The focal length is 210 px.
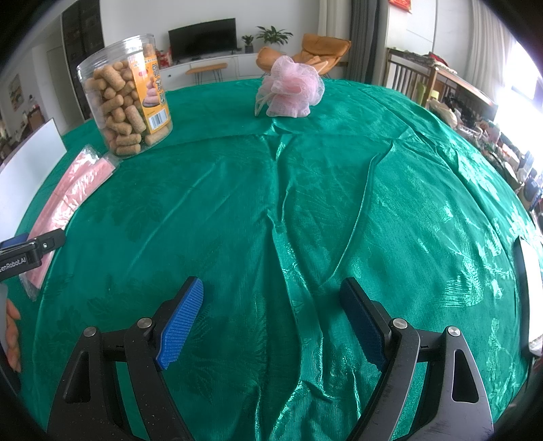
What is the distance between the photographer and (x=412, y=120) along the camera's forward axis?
287 millimetres

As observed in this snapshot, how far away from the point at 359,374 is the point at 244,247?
0.103m

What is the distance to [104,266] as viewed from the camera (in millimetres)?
124

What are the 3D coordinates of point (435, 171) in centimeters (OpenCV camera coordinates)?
(20.6, -6.5, 18.9)

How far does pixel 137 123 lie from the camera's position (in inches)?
7.64

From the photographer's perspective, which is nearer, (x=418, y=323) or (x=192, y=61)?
(x=418, y=323)

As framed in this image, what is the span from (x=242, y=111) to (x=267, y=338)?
0.298 metres

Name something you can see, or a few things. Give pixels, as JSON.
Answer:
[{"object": "pink mesh bath puff", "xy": [290, 90]}, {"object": "mask pack", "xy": [71, 196]}]

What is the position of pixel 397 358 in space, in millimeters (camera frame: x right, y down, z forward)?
(43, 45, 49)

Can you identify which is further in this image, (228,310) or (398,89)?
(398,89)

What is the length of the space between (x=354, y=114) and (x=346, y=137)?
9.6 cm

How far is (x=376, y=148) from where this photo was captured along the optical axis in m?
0.211

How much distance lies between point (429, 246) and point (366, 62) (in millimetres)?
2570

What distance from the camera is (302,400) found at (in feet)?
0.241

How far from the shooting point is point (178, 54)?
1.871 m

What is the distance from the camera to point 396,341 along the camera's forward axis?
58 millimetres

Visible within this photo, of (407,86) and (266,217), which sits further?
(407,86)

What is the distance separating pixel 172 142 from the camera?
230mm
